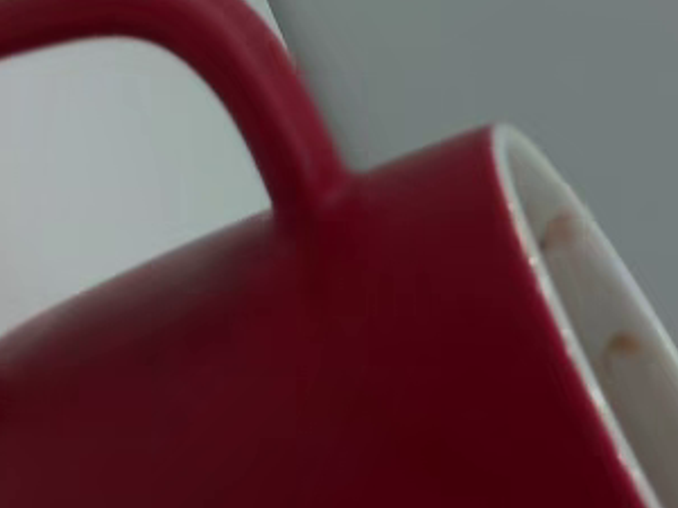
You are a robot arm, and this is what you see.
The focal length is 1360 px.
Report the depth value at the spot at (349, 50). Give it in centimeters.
Around 47.3 centimeters.

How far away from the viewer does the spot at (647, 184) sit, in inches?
Roughly 16.5 inches.

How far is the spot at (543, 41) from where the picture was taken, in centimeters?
Roughly 44.2 centimeters.

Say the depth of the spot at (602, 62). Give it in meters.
0.432 meters.

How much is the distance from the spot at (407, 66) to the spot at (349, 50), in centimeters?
Roughly 2.4 centimeters.

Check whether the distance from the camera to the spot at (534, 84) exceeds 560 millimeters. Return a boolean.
false

